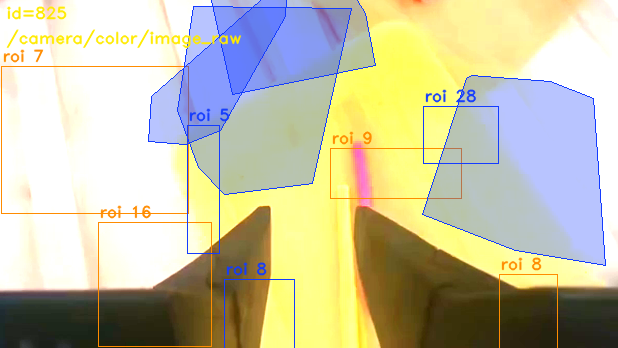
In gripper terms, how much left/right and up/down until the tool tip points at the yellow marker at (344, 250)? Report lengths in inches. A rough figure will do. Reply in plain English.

Getting the TCP in line with the yellow marker at (344, 250) takes 1 inch to the right and 4 inches down.

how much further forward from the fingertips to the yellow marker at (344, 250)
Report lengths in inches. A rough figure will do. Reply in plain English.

The forward distance from the fingertips along the approach axis to the yellow marker at (344, 250) is 5 inches.

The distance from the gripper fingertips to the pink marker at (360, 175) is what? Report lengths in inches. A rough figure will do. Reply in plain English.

The pink marker at (360, 175) lies roughly 6 inches from the fingertips.

